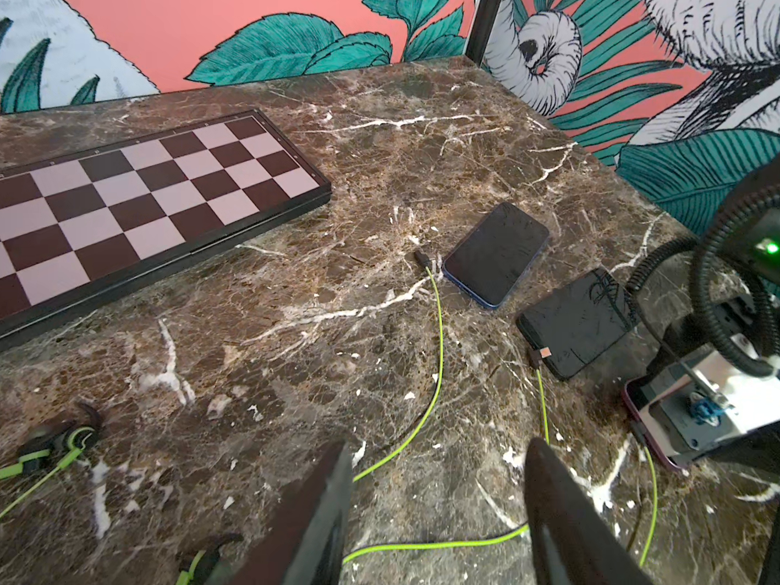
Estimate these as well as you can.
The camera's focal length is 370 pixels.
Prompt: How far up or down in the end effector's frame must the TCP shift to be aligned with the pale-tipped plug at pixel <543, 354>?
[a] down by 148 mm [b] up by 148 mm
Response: a

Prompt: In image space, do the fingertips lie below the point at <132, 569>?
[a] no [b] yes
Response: a

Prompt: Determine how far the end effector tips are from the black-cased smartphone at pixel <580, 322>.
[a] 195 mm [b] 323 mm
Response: b

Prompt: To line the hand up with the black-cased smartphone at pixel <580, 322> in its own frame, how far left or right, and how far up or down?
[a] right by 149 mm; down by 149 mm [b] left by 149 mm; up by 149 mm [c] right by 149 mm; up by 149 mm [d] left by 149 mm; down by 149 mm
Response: a

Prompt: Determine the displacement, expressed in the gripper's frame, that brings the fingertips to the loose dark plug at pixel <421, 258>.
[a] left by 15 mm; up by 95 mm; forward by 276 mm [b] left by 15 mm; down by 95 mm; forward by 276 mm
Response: b

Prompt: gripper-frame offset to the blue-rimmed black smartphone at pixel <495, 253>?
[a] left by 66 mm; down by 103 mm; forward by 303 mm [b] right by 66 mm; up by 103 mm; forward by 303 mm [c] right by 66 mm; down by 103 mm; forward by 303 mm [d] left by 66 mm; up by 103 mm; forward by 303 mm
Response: c

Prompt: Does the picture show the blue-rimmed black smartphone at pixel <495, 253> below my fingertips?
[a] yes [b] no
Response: b

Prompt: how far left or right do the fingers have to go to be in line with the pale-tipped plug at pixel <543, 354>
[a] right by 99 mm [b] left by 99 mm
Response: a

